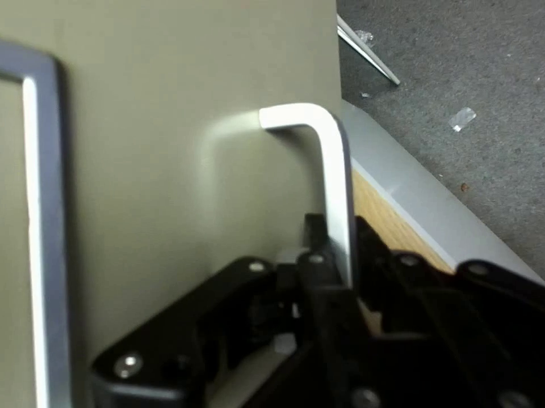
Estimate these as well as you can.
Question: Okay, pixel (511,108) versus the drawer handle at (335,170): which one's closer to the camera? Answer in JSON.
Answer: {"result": "drawer handle at (335,170)"}

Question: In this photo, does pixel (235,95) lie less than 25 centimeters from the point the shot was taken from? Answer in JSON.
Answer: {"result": true}

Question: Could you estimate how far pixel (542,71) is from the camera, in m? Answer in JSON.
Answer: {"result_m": 1.08}

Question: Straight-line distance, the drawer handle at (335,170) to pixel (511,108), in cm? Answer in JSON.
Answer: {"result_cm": 115}

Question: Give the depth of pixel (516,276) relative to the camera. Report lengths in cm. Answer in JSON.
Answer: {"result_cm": 12}

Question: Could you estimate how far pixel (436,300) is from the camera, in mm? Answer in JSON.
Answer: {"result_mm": 102}

